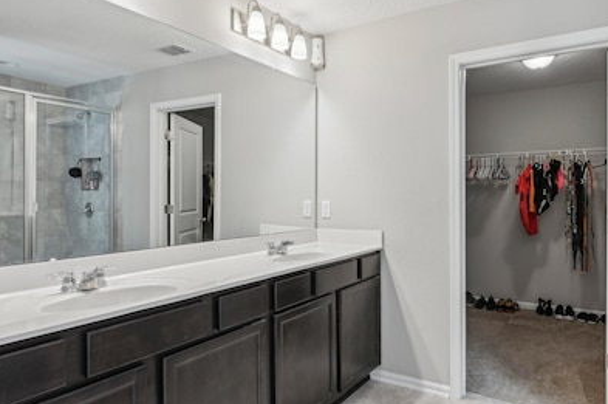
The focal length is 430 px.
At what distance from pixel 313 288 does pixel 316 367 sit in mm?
420

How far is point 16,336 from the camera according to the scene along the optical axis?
1.23 meters

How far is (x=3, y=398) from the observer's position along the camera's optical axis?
123 cm

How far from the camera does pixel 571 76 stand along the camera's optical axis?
151 inches

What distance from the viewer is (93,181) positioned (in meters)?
2.01

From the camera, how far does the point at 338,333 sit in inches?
95.9

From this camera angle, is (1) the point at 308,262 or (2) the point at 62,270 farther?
(1) the point at 308,262

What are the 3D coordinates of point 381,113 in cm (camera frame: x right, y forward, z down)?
(53, 279, -59)

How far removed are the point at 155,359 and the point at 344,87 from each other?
6.86 ft

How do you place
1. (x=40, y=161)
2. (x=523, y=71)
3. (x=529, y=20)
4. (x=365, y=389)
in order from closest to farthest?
1. (x=40, y=161)
2. (x=529, y=20)
3. (x=365, y=389)
4. (x=523, y=71)

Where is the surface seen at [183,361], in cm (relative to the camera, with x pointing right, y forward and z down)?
(-41, 162, 57)

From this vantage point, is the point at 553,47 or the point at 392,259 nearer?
the point at 553,47

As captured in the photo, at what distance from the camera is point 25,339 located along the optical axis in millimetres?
1263

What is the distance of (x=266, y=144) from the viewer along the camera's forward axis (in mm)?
2841

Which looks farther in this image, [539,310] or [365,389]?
[539,310]

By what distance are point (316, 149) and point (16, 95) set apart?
1753mm

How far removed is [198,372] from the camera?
5.49 ft

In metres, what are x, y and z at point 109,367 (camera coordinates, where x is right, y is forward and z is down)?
(-0.58, 1.43, 0.51)

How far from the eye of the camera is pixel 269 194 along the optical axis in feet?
9.32

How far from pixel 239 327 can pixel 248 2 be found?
186 centimetres

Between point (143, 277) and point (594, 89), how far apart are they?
4.40 meters

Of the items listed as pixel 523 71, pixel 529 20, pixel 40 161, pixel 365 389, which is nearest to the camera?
pixel 40 161

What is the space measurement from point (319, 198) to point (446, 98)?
3.74 ft
